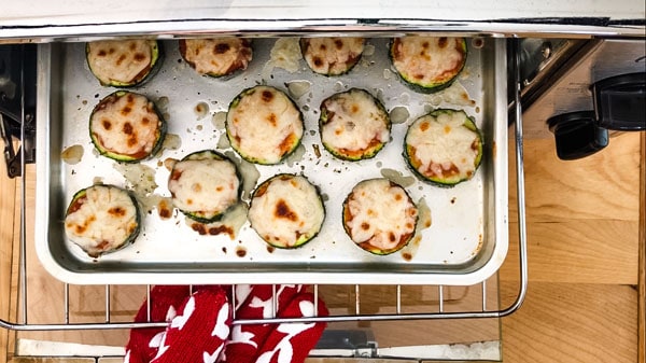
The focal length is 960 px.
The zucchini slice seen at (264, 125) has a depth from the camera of 79.6 cm.
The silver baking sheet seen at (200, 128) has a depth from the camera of 82.1 cm.
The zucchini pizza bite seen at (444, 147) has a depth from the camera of 79.8 cm.
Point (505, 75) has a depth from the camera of 79.6 cm.
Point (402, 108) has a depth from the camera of 81.9 cm.
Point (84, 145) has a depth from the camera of 82.2 cm.
